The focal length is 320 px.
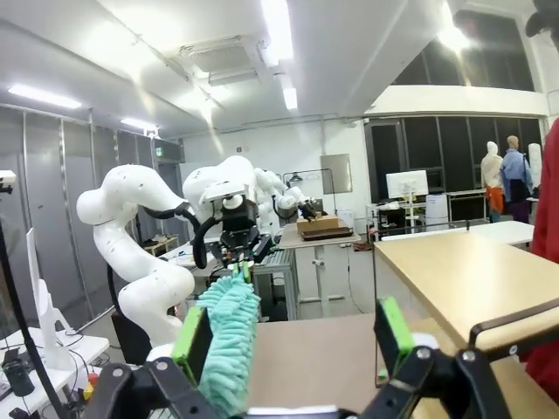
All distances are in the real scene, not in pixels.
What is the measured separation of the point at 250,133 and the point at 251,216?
543.2 centimetres

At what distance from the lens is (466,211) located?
5996 mm

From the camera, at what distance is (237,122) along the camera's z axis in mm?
5630

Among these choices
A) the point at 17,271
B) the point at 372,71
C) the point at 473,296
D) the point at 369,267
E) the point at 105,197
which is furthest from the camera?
the point at 369,267

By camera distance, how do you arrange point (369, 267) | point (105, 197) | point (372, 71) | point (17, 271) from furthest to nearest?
point (369, 267), point (372, 71), point (17, 271), point (105, 197)

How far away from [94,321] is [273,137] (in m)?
4.430

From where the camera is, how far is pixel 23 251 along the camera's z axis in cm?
232.0

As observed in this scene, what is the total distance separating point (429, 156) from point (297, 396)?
22.475 feet

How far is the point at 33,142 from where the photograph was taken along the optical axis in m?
2.479

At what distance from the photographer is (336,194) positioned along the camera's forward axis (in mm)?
6197

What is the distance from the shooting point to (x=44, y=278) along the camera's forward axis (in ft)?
8.567

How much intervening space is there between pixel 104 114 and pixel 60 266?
214.5 cm

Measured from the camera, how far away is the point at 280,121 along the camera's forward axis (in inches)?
232.09

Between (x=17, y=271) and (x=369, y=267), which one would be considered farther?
(x=369, y=267)

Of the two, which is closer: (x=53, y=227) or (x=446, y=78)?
(x=53, y=227)

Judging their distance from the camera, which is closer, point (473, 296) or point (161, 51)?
point (473, 296)

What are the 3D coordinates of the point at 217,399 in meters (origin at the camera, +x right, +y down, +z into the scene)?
(-0.048, 0.141, 0.212)

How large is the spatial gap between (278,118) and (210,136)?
1350mm

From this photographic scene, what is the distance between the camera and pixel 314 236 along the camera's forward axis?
2313mm

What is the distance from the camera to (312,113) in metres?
5.712

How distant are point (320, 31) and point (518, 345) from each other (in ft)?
10.213

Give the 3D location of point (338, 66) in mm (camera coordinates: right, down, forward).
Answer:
(738, -1891, 3584)

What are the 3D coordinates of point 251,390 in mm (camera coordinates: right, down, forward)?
(-66, 412, 666)
